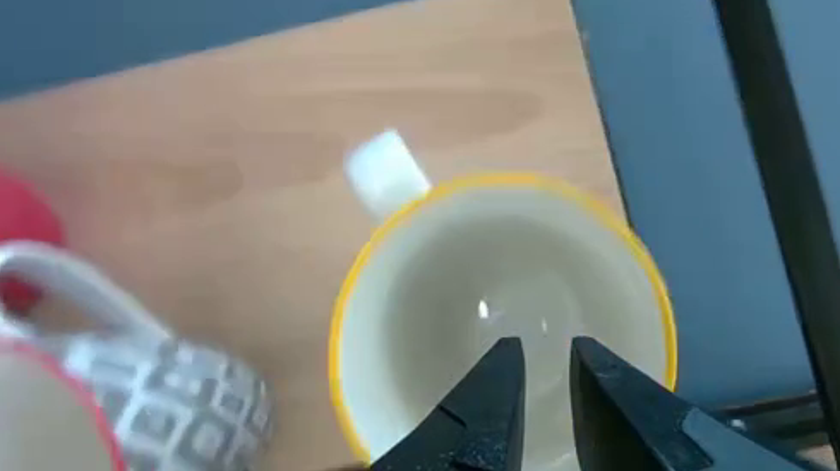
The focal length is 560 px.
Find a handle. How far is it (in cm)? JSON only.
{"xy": [388, 178], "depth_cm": 24.4}
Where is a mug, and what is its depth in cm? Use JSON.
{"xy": [182, 396], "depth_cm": 18.6}
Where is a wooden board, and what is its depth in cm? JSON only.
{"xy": [177, 153], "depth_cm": 24.4}
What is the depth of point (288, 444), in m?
0.239
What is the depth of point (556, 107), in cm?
24.3
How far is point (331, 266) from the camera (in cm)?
24.1
